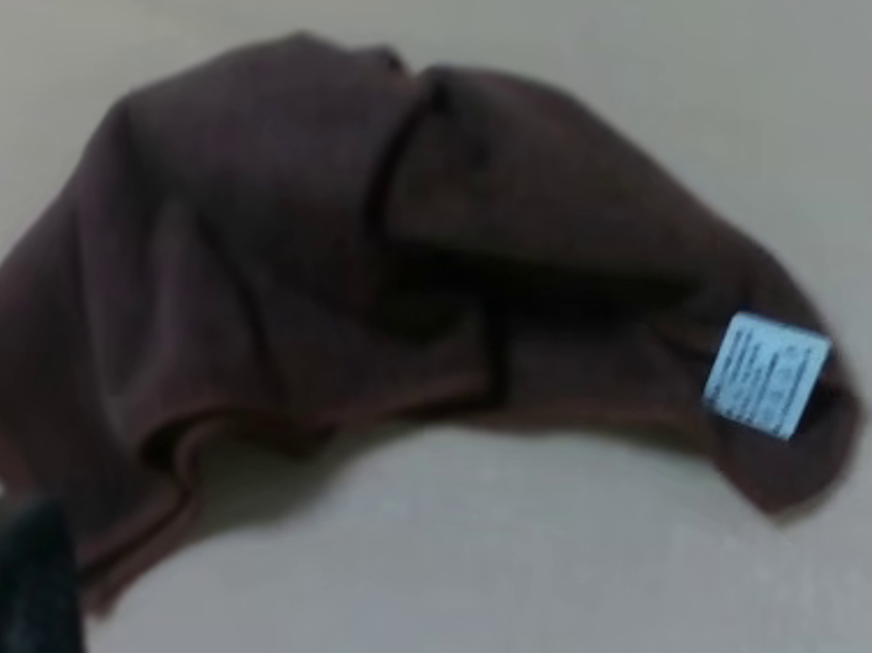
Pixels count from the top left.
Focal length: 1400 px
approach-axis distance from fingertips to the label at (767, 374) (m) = 0.210
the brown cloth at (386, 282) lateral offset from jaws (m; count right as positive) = -0.043
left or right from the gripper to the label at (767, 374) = right
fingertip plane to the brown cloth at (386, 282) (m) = 0.218
